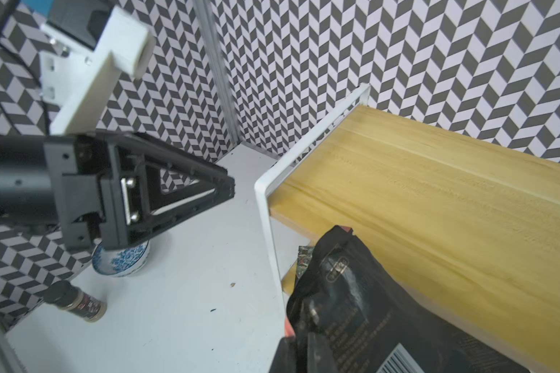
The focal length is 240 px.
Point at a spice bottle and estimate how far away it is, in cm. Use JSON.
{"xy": [63, 294], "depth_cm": 42.1}
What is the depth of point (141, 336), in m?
0.470
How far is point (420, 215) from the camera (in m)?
0.197
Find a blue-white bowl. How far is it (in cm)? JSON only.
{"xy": [114, 263], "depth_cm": 52.9}
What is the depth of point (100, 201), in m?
0.149
